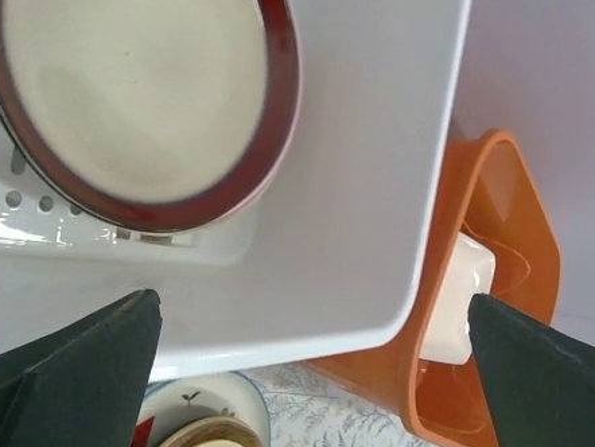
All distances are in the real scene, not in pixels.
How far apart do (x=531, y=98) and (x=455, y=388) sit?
38.8 cm

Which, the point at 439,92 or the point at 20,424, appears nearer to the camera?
the point at 20,424

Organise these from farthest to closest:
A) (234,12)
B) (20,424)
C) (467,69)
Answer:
1. (467,69)
2. (234,12)
3. (20,424)

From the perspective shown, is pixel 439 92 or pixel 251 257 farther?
pixel 251 257

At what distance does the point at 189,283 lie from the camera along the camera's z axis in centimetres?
37.0

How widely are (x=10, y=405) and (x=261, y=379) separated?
0.450 metres

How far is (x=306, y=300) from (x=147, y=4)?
0.208 metres

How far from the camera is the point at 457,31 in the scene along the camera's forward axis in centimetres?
35.3

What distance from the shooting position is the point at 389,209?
1.216 ft

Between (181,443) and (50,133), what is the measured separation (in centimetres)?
24.7

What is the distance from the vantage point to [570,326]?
0.992 metres

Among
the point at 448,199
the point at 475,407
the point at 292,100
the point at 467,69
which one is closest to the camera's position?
the point at 292,100

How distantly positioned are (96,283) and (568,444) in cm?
29.4

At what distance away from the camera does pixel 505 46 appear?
0.446 meters

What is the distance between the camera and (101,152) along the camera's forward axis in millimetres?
289

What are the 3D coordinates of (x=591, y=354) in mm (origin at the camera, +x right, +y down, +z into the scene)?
(54, 24, 94)

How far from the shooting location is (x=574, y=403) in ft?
0.279

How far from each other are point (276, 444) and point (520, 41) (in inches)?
17.71

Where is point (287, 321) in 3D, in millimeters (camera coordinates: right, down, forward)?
(-6, 57, 310)

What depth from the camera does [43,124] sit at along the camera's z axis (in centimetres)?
26.0

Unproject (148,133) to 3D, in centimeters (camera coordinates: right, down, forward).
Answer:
(-8.6, -5.2, 31.0)

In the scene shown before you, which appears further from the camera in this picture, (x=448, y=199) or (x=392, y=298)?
(x=448, y=199)

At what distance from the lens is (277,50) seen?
361mm
